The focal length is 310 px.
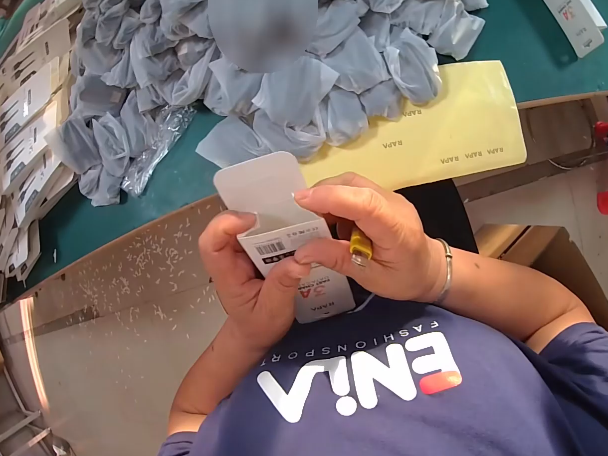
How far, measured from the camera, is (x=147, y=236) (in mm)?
1201

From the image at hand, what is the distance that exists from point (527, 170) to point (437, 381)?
1.064 meters

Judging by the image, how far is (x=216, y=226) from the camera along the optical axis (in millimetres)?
198

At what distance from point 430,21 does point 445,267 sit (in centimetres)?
24.1

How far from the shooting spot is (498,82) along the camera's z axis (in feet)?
0.831

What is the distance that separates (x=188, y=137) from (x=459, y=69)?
0.997 ft

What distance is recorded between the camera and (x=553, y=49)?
0.770 feet

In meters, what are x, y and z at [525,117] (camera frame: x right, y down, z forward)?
(0.813, -0.434, 0.888)

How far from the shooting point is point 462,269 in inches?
9.36

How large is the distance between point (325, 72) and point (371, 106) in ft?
0.175

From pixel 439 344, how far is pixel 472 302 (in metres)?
0.069

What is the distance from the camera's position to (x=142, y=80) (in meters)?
0.259

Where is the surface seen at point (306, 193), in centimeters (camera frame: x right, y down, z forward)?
(0.1, -2.1, 18.8)

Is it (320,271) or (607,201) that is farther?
(607,201)

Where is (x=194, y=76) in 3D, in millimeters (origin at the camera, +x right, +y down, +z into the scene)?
(-118, -151, 275)

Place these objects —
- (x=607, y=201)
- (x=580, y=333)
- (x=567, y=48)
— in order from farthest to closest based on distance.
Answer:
(x=607, y=201)
(x=567, y=48)
(x=580, y=333)

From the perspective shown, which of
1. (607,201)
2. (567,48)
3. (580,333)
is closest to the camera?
(580,333)

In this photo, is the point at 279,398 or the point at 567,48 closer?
the point at 279,398

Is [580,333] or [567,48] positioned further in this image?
[567,48]

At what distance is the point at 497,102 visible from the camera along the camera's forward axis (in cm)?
25.7

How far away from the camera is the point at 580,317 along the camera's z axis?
8.27 inches

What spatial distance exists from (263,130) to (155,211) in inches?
6.57

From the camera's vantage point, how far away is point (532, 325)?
0.230 m
